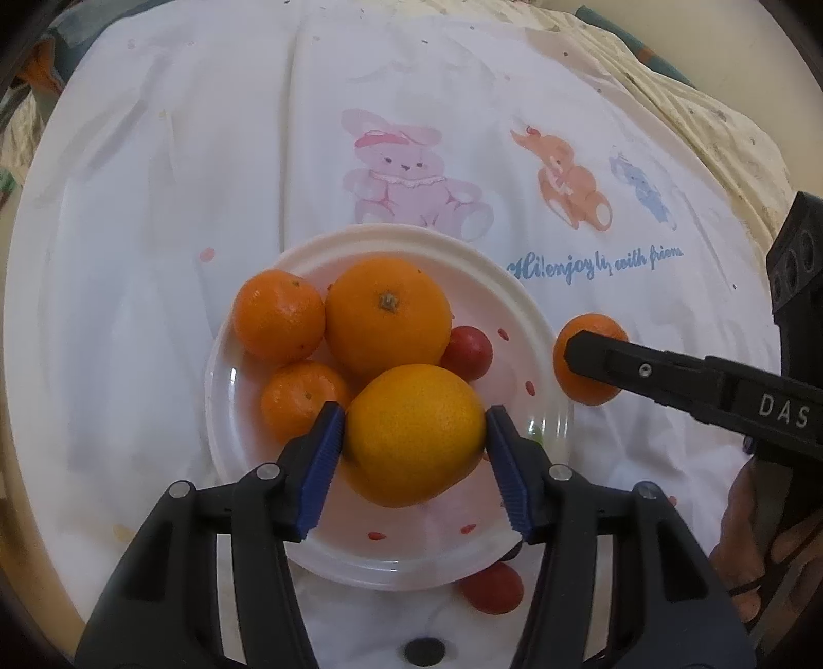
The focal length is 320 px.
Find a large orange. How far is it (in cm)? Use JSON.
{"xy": [387, 312], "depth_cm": 13.3}
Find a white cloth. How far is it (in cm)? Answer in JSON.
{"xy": [212, 136], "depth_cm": 18.4}
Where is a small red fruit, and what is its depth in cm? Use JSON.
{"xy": [469, 354], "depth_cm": 16.7}
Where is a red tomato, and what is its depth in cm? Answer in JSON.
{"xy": [493, 591], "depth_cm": 12.3}
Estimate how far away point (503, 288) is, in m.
0.192
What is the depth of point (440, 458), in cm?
9.5
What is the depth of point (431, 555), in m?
0.129
